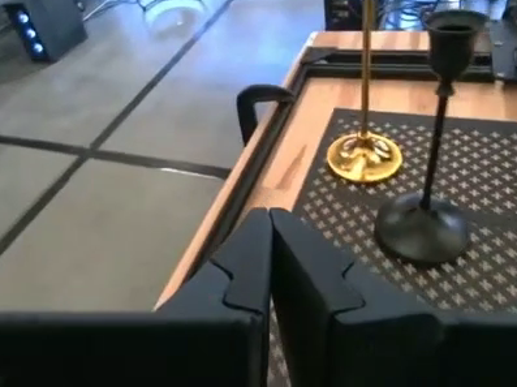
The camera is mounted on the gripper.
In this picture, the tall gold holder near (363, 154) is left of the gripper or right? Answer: right
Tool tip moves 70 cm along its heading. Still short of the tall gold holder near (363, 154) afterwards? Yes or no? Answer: no
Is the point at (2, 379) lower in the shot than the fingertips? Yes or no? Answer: yes
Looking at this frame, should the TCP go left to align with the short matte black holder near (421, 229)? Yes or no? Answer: no
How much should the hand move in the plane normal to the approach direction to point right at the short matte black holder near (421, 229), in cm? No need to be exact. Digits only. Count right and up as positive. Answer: (14, -11)
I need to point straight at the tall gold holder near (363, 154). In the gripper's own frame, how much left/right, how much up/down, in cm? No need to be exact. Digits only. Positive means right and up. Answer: (11, -8)
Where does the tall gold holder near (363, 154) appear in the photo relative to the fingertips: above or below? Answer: above
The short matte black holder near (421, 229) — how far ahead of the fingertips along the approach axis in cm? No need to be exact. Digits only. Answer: 19
